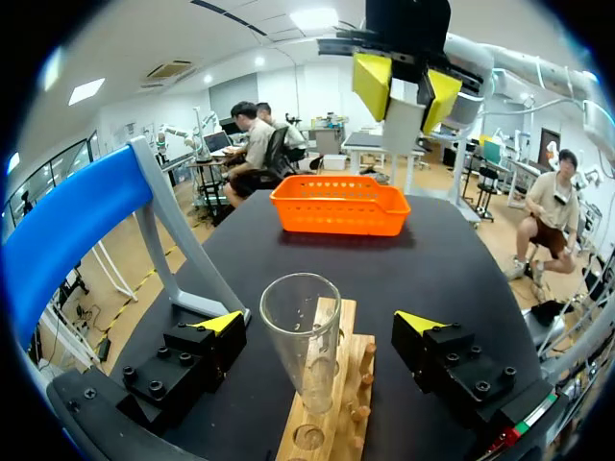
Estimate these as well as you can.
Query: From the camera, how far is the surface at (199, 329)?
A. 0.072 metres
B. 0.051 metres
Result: A
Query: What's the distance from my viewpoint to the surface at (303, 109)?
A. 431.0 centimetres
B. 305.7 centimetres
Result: A
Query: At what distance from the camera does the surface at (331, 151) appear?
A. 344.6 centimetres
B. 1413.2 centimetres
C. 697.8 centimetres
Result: A
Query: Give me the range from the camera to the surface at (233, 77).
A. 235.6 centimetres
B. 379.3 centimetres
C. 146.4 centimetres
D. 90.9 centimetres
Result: B
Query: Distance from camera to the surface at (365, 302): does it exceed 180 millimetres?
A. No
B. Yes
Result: B
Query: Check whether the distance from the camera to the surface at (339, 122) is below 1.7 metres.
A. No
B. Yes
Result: A
